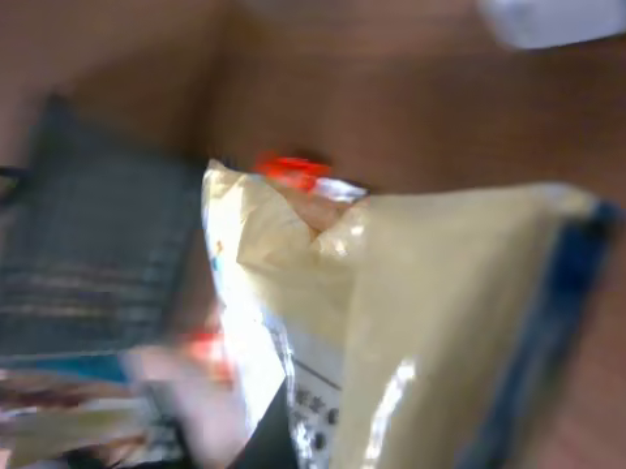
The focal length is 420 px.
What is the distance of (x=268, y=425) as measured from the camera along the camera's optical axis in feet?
0.22

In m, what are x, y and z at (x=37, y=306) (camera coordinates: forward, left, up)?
(0.613, 0.394, -0.104)

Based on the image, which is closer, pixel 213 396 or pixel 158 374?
pixel 213 396

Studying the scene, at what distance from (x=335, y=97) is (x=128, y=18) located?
59.7 centimetres

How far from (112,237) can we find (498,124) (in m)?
0.57

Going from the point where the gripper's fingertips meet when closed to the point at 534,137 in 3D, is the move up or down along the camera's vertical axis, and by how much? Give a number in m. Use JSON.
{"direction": "up", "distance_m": 0.110}

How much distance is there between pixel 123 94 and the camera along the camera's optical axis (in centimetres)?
90.5

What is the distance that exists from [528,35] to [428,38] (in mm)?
123

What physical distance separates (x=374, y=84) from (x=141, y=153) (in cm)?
39.5

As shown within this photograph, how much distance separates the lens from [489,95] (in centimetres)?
36.1

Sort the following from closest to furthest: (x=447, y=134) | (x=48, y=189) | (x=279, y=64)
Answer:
(x=447, y=134) → (x=48, y=189) → (x=279, y=64)

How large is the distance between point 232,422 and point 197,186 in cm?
39.2

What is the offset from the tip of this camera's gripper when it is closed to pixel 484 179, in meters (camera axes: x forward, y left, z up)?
(0.253, -0.140, 0.081)

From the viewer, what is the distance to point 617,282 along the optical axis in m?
0.26

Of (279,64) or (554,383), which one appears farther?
(279,64)

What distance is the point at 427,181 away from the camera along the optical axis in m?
0.39

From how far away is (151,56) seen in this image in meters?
0.92

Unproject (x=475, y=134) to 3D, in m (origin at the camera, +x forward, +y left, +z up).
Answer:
(0.364, -0.142, 0.087)

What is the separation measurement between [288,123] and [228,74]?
0.996 ft

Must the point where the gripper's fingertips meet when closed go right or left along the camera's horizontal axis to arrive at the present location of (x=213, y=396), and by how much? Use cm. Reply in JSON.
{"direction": "left", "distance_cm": 14.4}

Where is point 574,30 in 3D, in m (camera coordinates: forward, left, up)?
(0.306, -0.195, 0.152)

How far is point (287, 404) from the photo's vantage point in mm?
73

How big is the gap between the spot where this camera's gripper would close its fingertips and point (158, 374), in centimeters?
76.3

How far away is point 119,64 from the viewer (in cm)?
88.8

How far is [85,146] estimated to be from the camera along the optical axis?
61.1cm

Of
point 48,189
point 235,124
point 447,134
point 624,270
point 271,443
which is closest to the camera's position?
point 271,443
